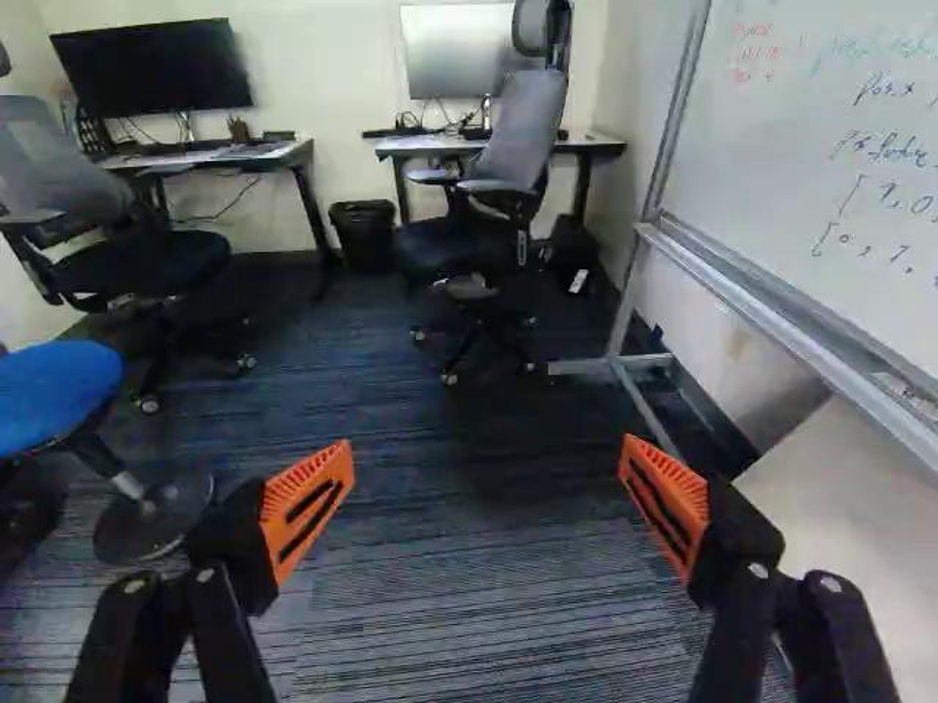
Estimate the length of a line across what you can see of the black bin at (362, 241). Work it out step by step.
Physical size: about 42.8 cm
Endpoints: (362, 201), (362, 271)
Apparent size = 271 - 201 = 70 px
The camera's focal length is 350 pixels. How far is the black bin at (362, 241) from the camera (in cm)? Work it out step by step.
Distance from the camera = focal length * physical size / apparent size = 350 * 42.8 / 70 = 214.0 cm
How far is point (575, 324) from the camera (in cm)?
185.5
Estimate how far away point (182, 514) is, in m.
0.968
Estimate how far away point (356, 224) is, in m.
2.092
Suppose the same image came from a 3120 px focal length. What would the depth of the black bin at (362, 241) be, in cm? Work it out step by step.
Distance from the camera = focal length * physical size / apparent size = 3120 * 42.8 / 70 = 1907.7 cm
